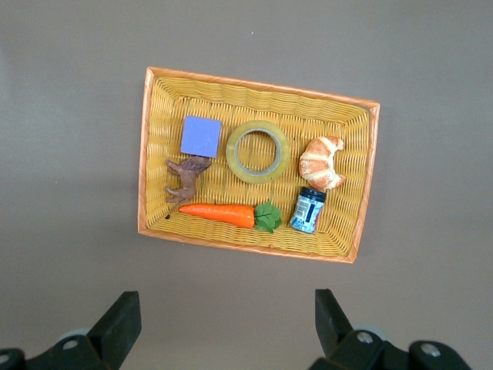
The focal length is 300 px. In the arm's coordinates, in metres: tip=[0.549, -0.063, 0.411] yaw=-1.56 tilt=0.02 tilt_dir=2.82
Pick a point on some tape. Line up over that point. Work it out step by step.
Tape: at (250, 176)
Going straight down, the gripper lands at: (242, 187)
Error right in the image ≈ 0.017 m
Error up in the image ≈ 0.023 m
Image right, in the arm's axes = (cos(yaw), sin(yaw)) = (cos(-1.56), sin(-1.56)) = (0.011, -1.000)
Image up, in the arm's axes = (-sin(yaw), cos(yaw)) = (1.000, 0.011)
Move = error right · image right + error up · image up = 0.017 · (0.011, -1.000) + 0.023 · (1.000, 0.011) = (0.023, -0.017) m
New position = tip + move = (0.549, -0.063) + (0.023, -0.017) = (0.572, -0.080) m
Distance to move = √(0.023² + (-0.017)²) = 0.029 m
Lined up to begin with (within 0.02 m)? 0.029 ≥ 0.02, so no
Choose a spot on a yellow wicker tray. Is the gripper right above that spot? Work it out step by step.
Yellow wicker tray: at (306, 115)
Going straight down, the gripper lands at: (242, 187)
Error right in the image ≈ 0.120 m
Error up in the image ≈ 0.135 m
Image right, in the arm's axes = (cos(yaw), sin(yaw)) = (cos(-1.56), sin(-1.56)) = (0.011, -1.000)
Image up, in the arm's axes = (-sin(yaw), cos(yaw)) = (1.000, 0.011)
Move = error right · image right + error up · image up = 0.120 · (0.011, -1.000) + 0.135 · (1.000, 0.011) = (0.136, -0.119) m
New position = tip + move = (0.549, -0.063) + (0.136, -0.119) = (0.685, -0.182) m
Distance to move = √(0.136² + (-0.119)²) = 0.181 m
Lined up (within 0.02 m)? 0.181 ≥ 0.02, so no
